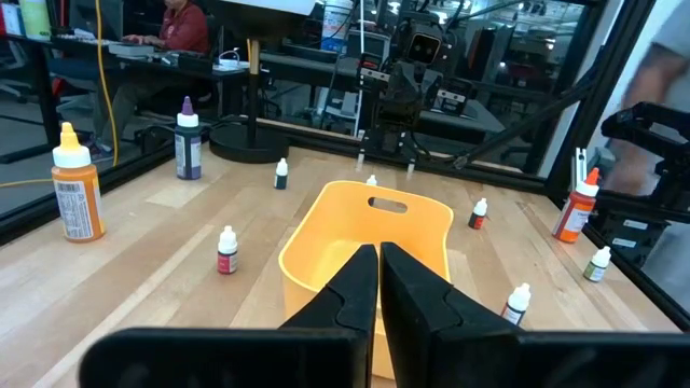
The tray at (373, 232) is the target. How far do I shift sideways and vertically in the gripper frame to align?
20 mm to the right / 129 mm down
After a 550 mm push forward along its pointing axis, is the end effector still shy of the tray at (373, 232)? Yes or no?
no
